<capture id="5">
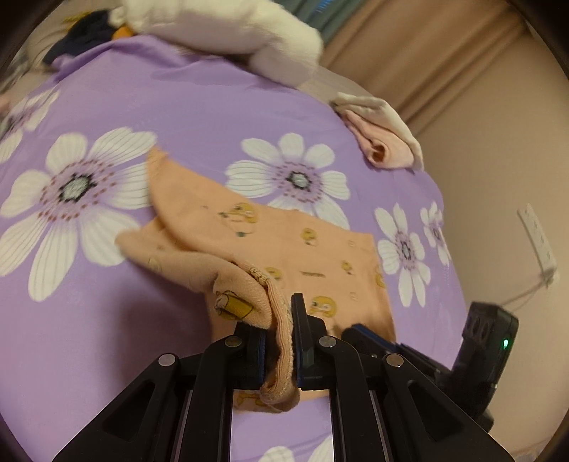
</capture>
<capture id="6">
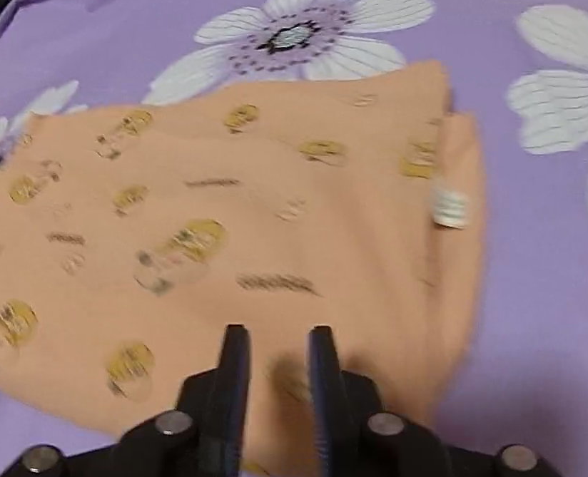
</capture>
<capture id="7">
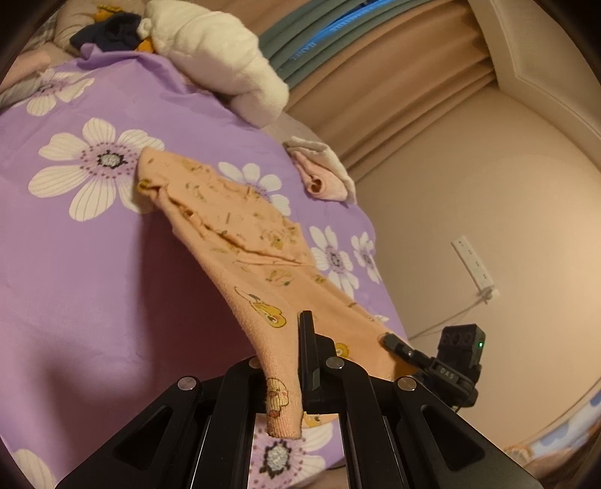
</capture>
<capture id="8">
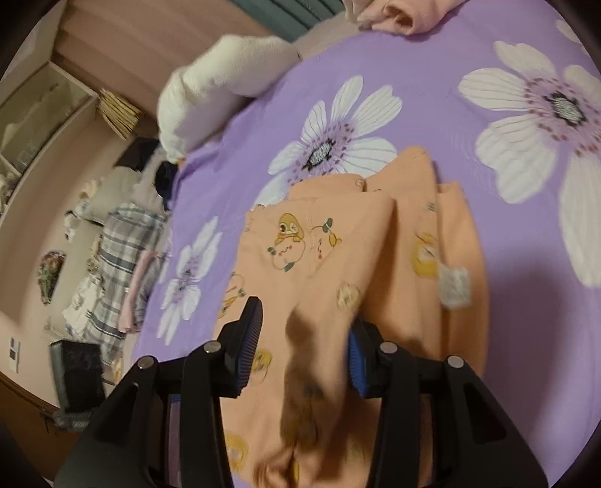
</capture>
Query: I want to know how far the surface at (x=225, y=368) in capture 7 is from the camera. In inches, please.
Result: Roughly 9 inches
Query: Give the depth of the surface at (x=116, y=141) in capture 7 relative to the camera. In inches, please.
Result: Roughly 10 inches
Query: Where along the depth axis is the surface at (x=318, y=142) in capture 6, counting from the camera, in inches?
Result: Roughly 9 inches
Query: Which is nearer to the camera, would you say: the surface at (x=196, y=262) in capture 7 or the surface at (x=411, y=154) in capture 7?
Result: The surface at (x=196, y=262) in capture 7
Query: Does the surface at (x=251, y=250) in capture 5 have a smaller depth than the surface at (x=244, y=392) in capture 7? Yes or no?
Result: No
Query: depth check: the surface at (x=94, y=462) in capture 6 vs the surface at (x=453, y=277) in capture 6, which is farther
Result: The surface at (x=453, y=277) in capture 6
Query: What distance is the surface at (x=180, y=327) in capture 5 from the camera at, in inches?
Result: Roughly 7 inches
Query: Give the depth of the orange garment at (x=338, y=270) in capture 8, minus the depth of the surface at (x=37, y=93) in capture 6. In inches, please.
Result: -13 inches
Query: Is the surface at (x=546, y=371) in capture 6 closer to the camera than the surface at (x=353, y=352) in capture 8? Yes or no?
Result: No
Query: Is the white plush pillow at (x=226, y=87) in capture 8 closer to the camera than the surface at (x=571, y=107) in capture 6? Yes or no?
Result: No
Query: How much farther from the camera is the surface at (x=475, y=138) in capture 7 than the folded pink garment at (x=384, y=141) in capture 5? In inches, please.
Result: 27 inches
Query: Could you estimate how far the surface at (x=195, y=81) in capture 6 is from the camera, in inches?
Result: Roughly 14 inches
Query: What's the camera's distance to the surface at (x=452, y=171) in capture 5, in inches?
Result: Roughly 39 inches
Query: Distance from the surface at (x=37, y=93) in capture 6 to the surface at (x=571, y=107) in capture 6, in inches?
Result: Roughly 21 inches
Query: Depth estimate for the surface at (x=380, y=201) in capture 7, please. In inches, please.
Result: Roughly 62 inches
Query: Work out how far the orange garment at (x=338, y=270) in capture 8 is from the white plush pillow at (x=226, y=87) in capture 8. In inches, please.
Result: Roughly 17 inches
